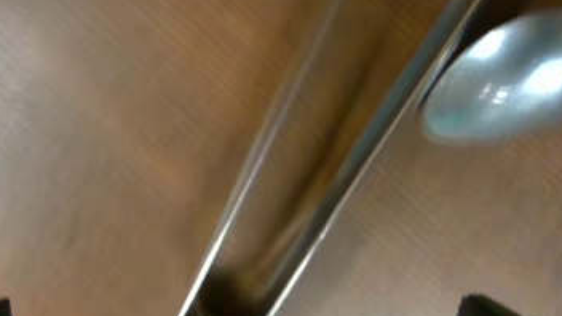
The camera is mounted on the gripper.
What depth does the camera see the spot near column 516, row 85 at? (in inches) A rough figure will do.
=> roughly 5in
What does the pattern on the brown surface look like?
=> It has faint, fine diagonal lines running across it, a bit like wood grain or a weave.
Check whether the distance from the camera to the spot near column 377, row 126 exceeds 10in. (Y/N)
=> N
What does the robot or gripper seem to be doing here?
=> It seems to be moving over some shiny objects on a brown surface, perhaps to pick one up, though the blur makes it hard to be sure.
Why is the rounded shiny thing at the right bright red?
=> It isn't red; it's silvery grey.
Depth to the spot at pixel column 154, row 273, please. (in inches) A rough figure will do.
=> roughly 6in
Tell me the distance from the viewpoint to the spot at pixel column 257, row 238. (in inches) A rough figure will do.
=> roughly 6in
